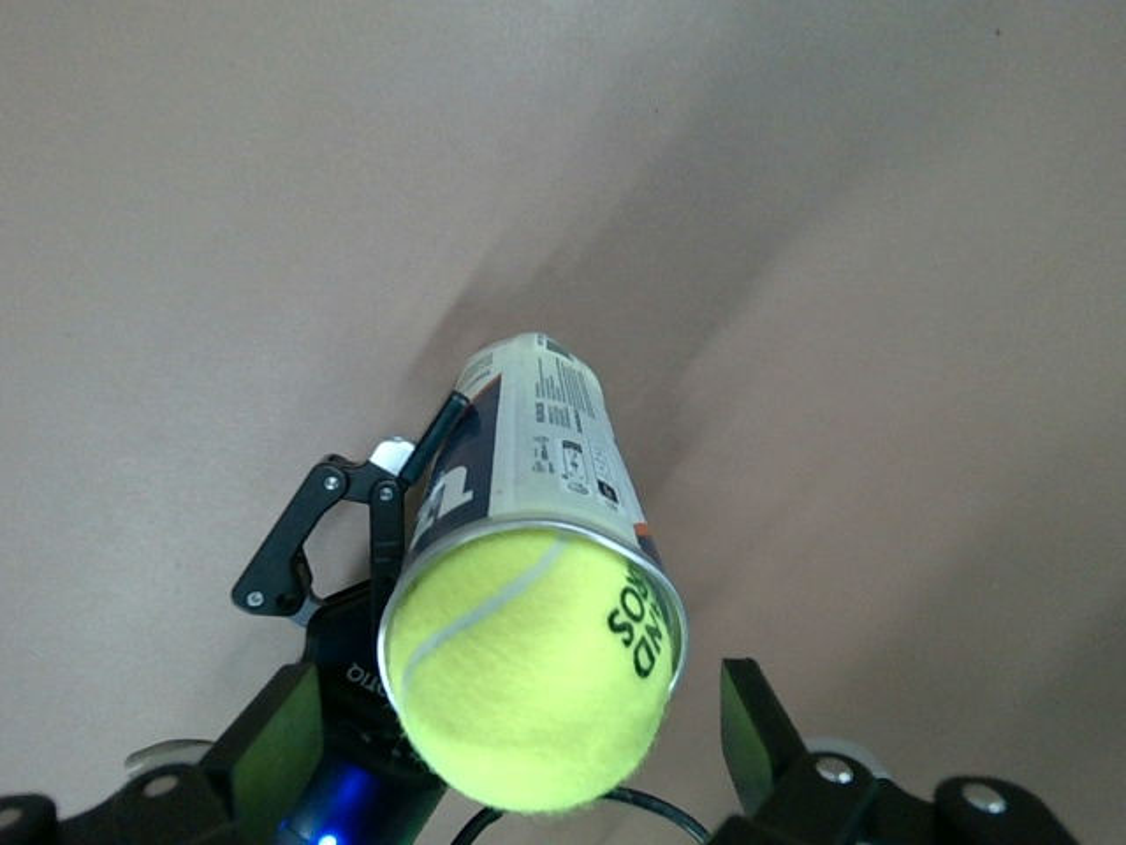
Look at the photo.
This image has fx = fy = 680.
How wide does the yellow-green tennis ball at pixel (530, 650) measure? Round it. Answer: 6 cm
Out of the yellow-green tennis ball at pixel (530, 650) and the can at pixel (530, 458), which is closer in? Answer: the yellow-green tennis ball
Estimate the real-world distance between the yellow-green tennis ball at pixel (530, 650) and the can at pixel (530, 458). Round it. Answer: 6 cm
